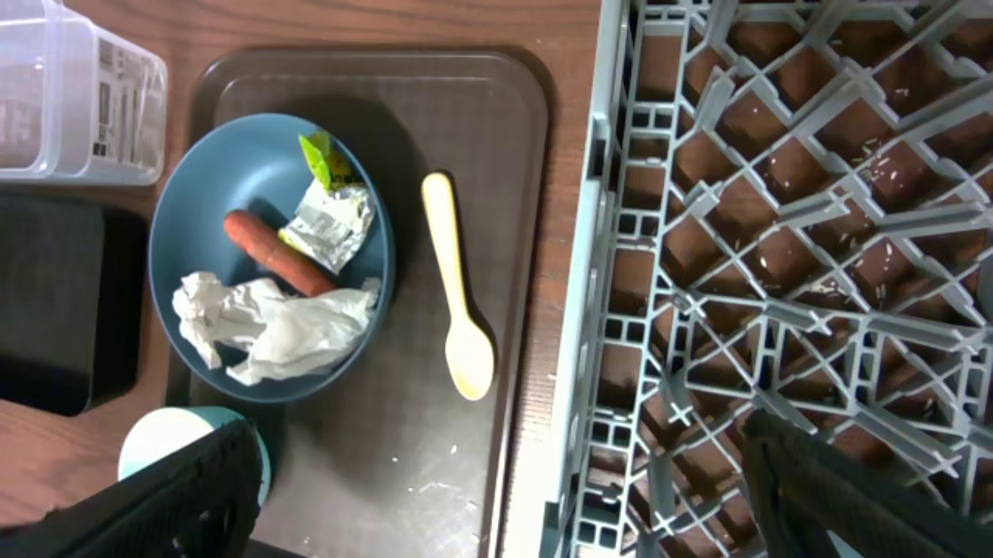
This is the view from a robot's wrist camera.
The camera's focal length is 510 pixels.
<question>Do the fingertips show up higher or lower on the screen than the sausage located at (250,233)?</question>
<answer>lower</answer>
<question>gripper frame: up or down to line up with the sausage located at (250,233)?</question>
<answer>down</answer>
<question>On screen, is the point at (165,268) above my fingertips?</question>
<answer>yes</answer>
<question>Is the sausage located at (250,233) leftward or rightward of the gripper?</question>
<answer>left</answer>
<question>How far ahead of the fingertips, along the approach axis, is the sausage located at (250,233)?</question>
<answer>0.283 metres</answer>
